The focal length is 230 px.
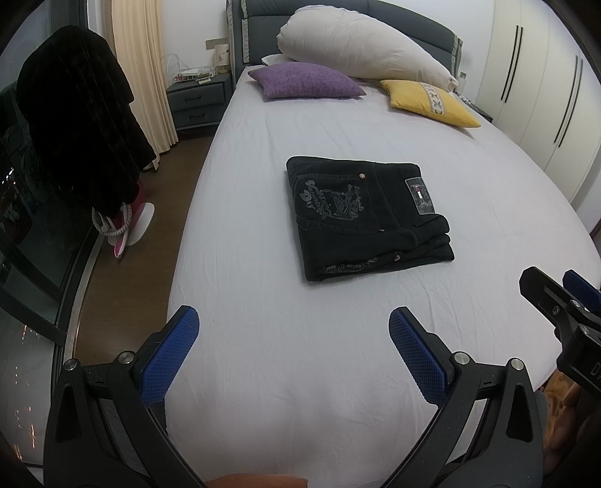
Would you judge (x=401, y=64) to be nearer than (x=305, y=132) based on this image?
No

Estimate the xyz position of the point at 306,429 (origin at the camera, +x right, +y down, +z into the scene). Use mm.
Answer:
(9, 158, 152)

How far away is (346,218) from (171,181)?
1.470 metres

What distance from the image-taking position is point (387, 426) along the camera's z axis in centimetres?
14.8

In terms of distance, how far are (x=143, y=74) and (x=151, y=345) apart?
1.956m

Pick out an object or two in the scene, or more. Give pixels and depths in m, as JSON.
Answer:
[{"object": "pants", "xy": [366, 218], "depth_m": 0.298}, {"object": "bed", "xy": [263, 375], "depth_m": 0.183}]

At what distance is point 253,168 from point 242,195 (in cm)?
8.4

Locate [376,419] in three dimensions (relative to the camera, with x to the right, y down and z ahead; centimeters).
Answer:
(7.3, 15.7, 15.5)

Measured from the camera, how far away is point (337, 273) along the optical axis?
24.6 centimetres

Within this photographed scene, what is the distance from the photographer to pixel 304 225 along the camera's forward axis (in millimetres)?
283

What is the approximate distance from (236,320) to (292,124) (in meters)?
0.533

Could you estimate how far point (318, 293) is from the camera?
243 mm

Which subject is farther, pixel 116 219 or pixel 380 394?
pixel 116 219

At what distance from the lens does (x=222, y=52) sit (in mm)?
1413

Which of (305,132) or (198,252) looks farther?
(305,132)

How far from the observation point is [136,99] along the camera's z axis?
1112mm

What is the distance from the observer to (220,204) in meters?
0.337

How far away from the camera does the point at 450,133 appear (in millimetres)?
672
